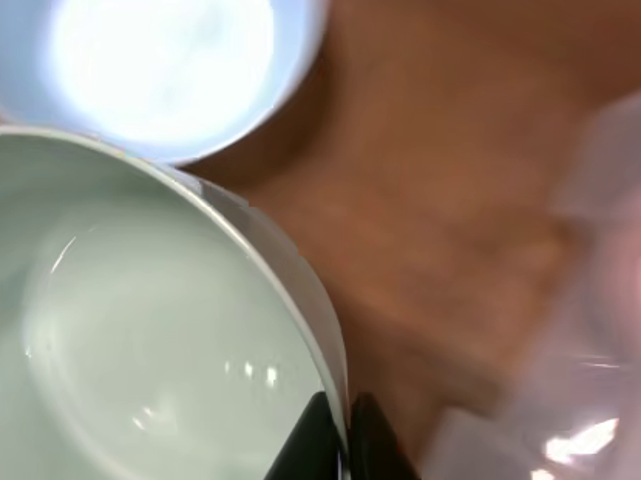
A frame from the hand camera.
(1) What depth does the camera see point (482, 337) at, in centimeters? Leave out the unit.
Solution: 22.9
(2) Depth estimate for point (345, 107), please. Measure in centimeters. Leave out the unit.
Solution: 22.1
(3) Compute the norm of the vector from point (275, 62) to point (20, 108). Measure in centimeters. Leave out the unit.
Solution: 9.4
